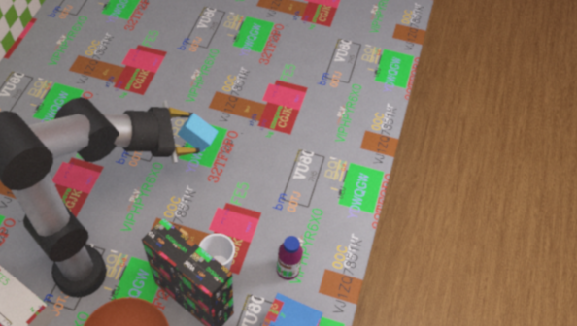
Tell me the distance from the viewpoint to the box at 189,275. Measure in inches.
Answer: 38.9 inches
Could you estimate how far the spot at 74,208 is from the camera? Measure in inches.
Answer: 49.8 inches
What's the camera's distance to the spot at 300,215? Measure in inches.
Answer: 50.8 inches
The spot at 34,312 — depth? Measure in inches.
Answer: 42.1 inches
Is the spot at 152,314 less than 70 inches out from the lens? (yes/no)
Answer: yes
